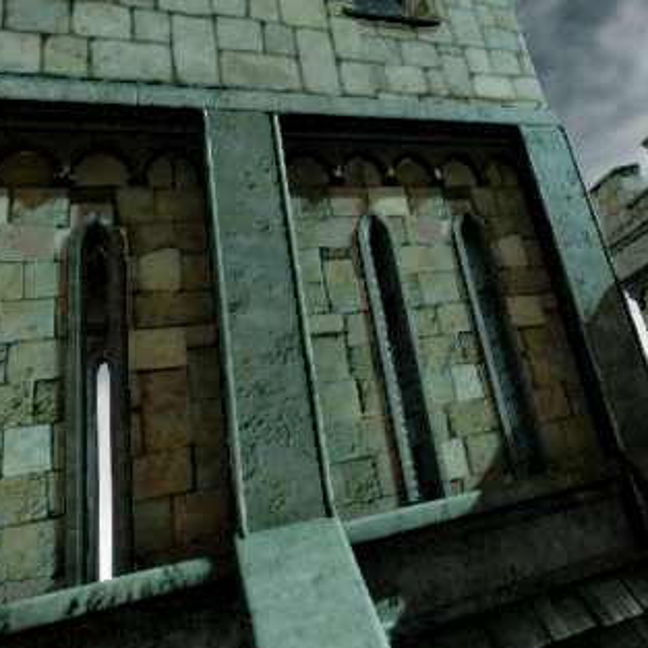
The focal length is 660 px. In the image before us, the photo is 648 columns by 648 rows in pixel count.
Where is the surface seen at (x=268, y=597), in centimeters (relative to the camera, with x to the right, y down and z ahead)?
(-27, 156, 436)

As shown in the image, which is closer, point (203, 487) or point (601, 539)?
point (203, 487)

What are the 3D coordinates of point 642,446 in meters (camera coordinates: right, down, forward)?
(2.79, 1.07, 5.62)

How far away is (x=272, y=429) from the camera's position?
5.00 metres

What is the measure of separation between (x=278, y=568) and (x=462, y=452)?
177 centimetres

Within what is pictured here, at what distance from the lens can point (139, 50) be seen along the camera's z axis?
228 inches

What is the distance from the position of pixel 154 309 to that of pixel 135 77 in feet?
6.55

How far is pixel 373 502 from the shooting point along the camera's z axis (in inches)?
207

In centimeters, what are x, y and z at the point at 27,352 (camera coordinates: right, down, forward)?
(-194, 14, 506)

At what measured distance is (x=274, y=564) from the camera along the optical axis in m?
4.56

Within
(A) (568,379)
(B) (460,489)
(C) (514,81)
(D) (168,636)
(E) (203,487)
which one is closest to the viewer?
(D) (168,636)

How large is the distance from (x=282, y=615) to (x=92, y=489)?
425 centimetres

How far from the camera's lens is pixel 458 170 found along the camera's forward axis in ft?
21.2

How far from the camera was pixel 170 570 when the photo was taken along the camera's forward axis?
15.3 feet

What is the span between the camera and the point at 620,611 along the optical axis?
4.96 meters

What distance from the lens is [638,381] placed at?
19.2ft

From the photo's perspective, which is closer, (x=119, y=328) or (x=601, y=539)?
(x=119, y=328)

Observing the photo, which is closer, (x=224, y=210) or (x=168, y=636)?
(x=168, y=636)

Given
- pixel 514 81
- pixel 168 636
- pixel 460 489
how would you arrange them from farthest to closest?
1. pixel 514 81
2. pixel 460 489
3. pixel 168 636

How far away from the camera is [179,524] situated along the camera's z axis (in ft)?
16.2

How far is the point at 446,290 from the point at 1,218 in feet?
11.6

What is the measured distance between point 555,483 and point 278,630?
2481 millimetres

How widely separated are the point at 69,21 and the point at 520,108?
431 cm
